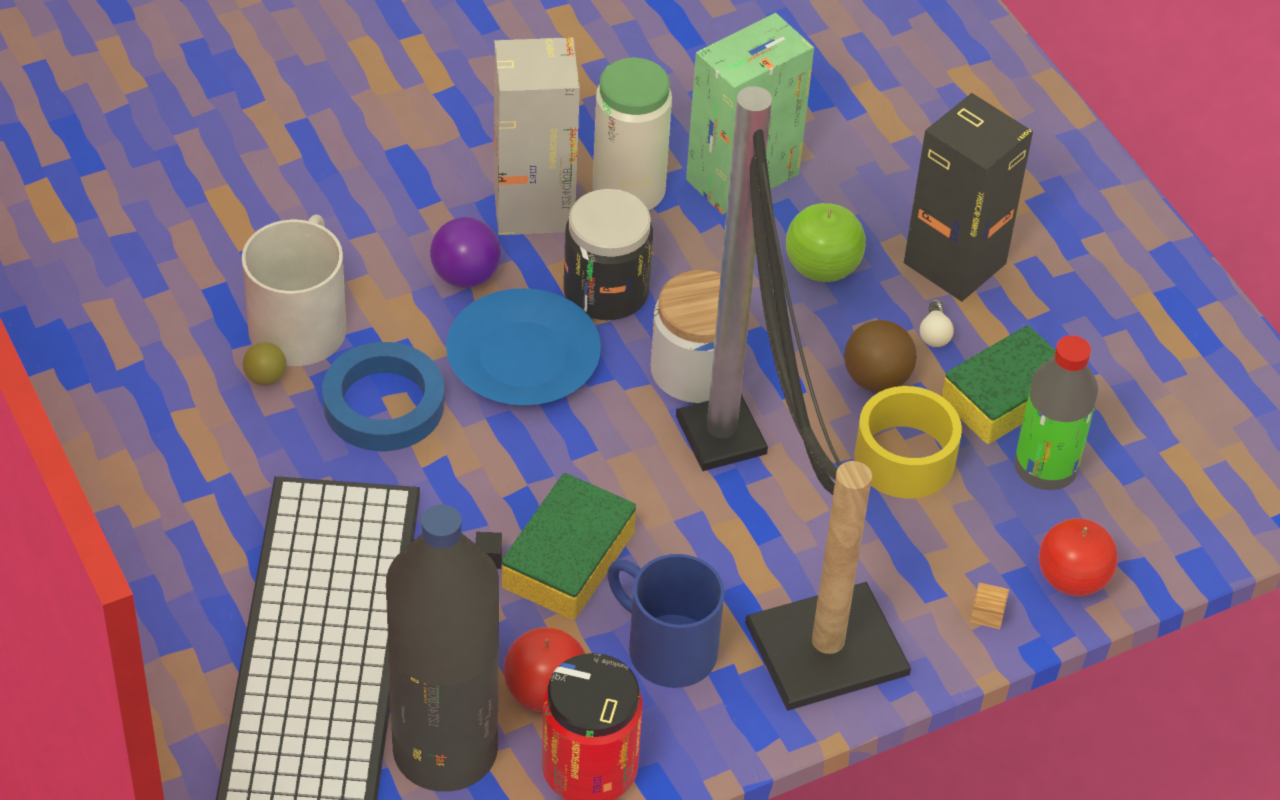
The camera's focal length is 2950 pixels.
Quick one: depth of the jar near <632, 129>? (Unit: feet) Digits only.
9.1
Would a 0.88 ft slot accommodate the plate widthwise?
Yes.
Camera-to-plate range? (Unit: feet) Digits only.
9.0
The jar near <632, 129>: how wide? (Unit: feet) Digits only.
0.2
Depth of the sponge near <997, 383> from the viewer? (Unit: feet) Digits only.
8.8
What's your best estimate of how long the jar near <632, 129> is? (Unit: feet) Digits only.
0.4
